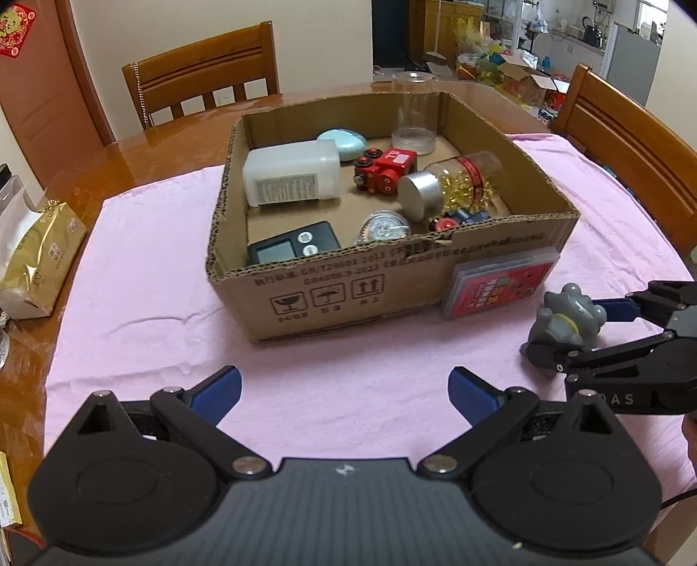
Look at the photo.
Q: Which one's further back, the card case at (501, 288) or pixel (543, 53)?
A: pixel (543, 53)
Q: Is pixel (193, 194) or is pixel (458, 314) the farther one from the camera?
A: pixel (193, 194)
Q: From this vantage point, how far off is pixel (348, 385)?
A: 202 mm
